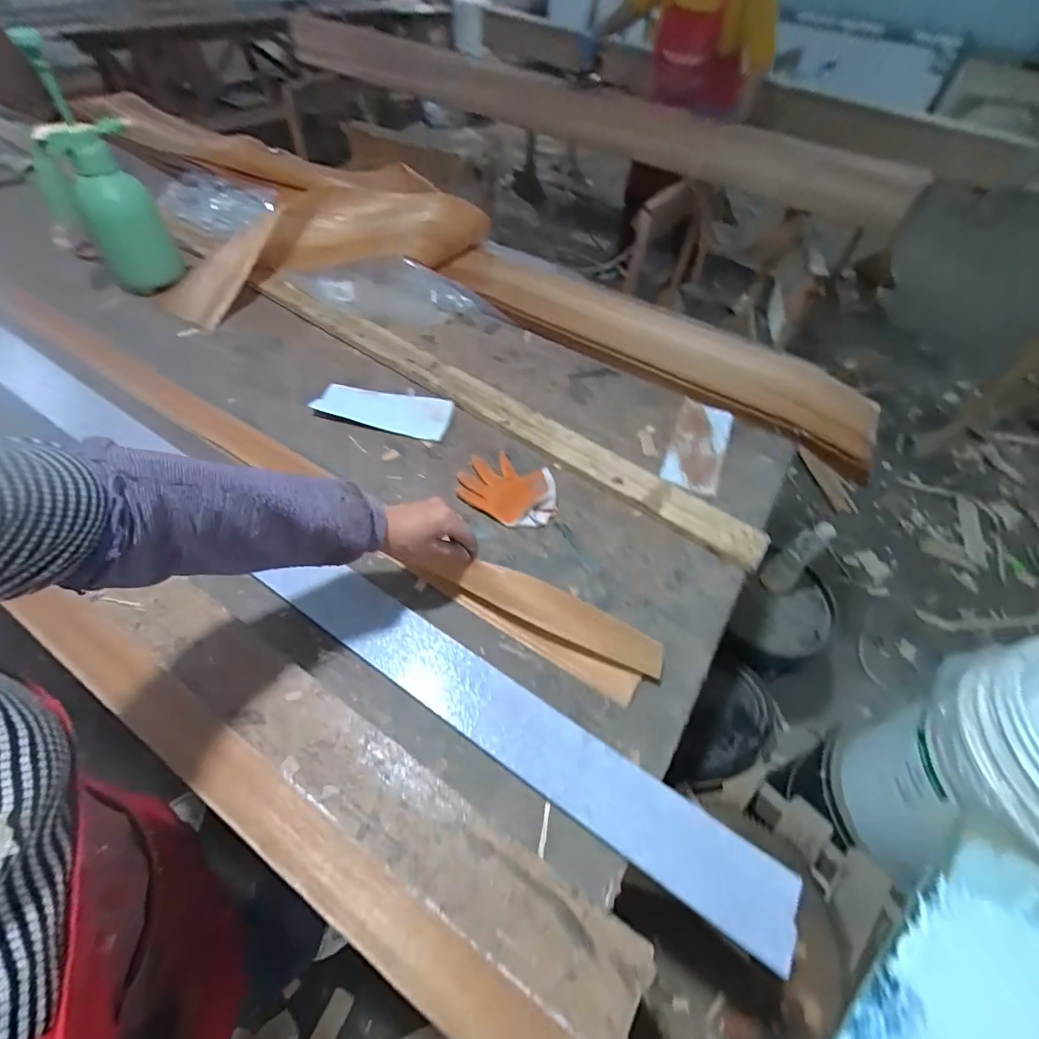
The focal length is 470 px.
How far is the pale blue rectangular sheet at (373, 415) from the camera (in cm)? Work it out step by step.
Endpoints: (311, 402), (450, 425)
Real span ≈ 24.5 cm
Apparent span = √((450 - 311)² + (425 - 402)²) = 141 px
Depth = focal length · real span / apparent span = 470 · 24.5 / 141 = 81.7 cm
